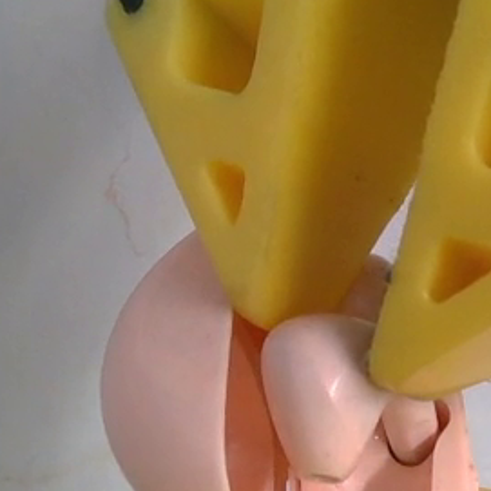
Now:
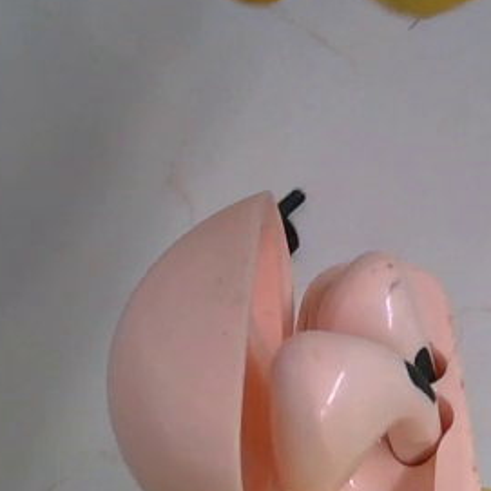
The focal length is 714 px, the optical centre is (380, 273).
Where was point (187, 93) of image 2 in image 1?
[135, 108]
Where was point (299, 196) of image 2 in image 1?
hidden
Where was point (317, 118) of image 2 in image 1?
hidden
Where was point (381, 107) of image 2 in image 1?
hidden
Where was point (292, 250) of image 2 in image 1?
hidden
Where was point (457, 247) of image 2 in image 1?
hidden
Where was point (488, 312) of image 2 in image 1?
hidden
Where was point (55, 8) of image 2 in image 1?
out of view
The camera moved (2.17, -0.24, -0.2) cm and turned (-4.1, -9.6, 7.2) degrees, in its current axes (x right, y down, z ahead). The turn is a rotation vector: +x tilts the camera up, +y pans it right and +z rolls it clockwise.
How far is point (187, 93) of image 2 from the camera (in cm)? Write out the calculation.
In image 1: (135, 108)
Lens distortion: small
Corrected for the turn = (135, 108) rotated by (4.1, 9.6, -7.2) degrees = (238, 86)
Parallax in x = 238 - 187 = 51 px
Pixels from centre = 238 - 380 = -142 px
Depth = (focal length * move right - pixels from centre * move ahead) / parallax = (714 * 2.17 - (-142) * (-0.2)) / 51 = (1549.38 - 28.4) / 51 = 1520.98 / 51 = 29.8 cm
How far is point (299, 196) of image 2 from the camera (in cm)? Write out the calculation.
In image 1: hidden, so can't triangulate
Depth by eye ~ 26.7 cm
